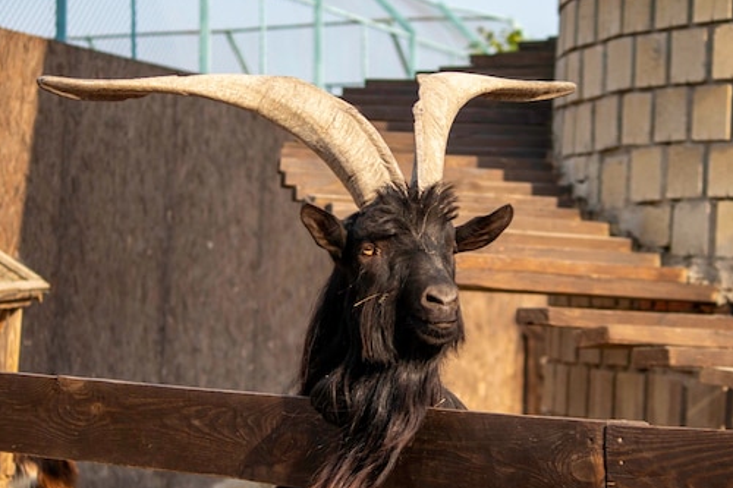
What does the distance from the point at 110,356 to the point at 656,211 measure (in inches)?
155

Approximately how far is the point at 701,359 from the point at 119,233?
4.38m

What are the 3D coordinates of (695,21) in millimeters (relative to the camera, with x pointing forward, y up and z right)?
(8338, 1405, 2075)

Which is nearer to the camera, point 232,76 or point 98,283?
point 232,76

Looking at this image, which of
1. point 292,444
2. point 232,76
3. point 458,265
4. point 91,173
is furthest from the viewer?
point 91,173

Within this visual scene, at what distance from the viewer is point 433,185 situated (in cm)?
382

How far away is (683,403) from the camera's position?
24.7ft

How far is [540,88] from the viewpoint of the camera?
4.97m

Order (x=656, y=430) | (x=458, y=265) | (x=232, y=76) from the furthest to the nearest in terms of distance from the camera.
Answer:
(x=458, y=265) > (x=232, y=76) > (x=656, y=430)

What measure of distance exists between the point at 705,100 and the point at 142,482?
4802 mm

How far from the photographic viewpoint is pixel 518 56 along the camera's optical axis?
1117cm

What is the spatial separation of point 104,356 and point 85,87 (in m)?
5.50

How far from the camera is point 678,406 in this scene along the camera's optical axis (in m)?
7.58

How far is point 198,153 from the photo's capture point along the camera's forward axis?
34.1 ft

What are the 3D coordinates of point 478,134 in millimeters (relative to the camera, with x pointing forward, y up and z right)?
(10203, 850, 867)

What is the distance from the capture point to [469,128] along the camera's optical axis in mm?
10311

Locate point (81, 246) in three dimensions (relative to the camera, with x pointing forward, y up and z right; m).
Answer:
(9.16, -0.02, -1.98)

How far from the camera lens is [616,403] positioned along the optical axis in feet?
26.7

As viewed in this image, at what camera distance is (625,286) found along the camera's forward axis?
810 cm

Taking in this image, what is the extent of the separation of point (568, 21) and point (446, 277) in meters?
6.46

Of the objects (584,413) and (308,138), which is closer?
(308,138)

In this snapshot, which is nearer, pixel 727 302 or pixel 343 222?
pixel 343 222

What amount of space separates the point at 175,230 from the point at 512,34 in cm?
912
